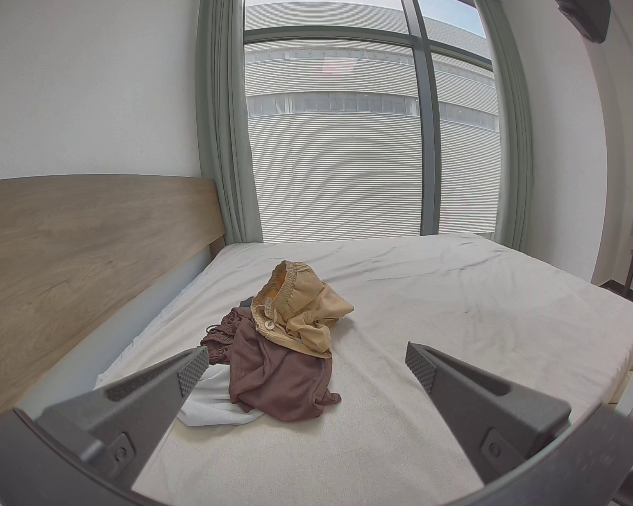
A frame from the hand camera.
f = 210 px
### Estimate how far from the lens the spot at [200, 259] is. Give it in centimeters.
approx. 109.2cm

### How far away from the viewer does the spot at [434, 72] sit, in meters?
approx. 1.217m

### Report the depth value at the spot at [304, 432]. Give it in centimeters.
approx. 30.7cm

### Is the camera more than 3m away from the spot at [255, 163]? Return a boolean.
false

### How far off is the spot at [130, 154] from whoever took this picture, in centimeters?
approx. 60.9cm

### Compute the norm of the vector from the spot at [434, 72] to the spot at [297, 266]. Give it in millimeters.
approx. 1880mm

